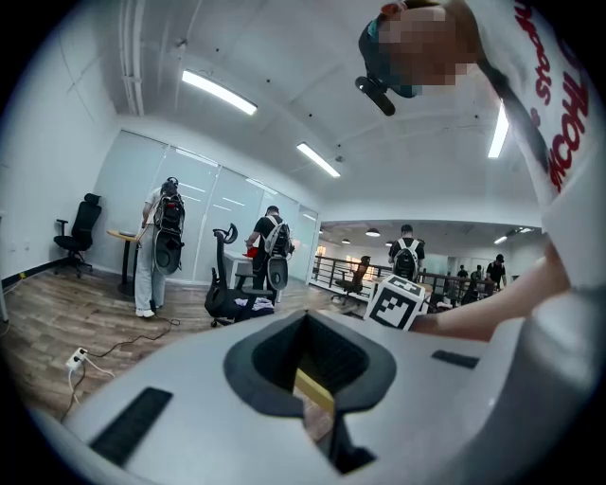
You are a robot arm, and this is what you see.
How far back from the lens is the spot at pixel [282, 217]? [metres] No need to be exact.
around 3.54 metres
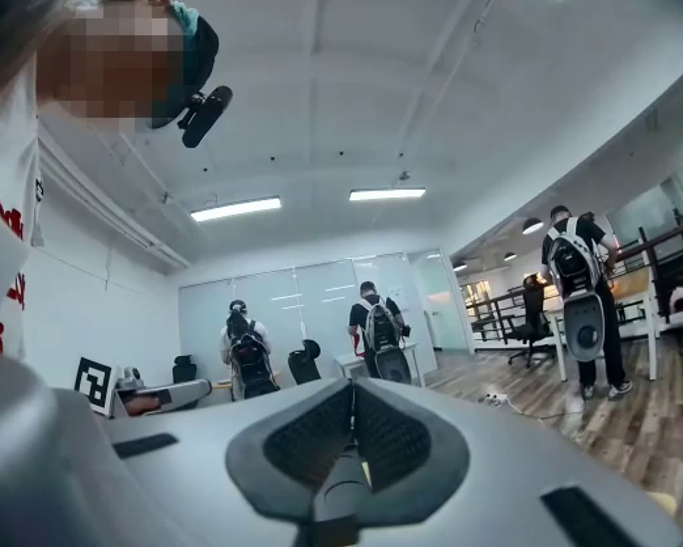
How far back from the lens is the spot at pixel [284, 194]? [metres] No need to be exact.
around 3.30 metres
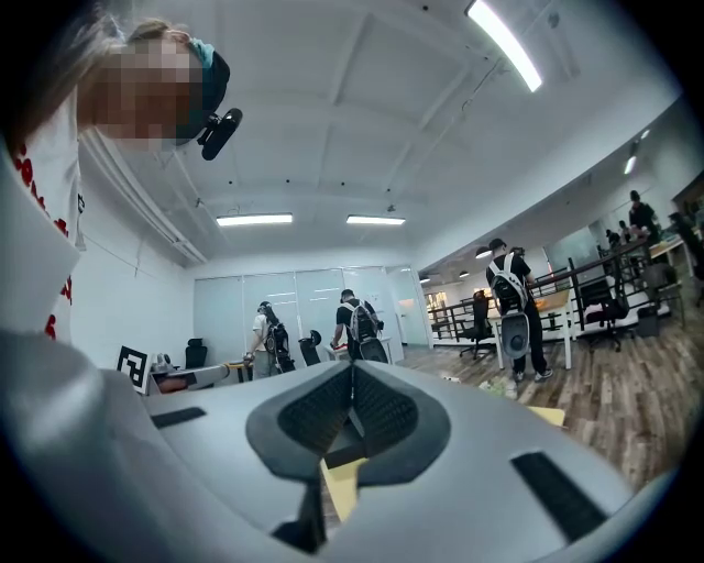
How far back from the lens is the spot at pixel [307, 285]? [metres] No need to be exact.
around 3.42 metres
